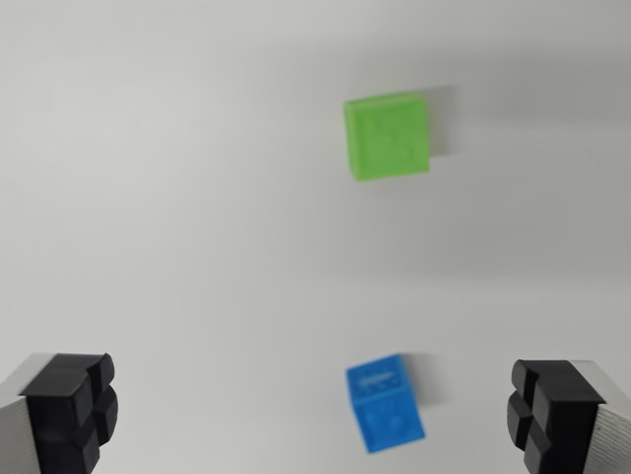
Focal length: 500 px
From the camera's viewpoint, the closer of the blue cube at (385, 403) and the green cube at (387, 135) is the green cube.
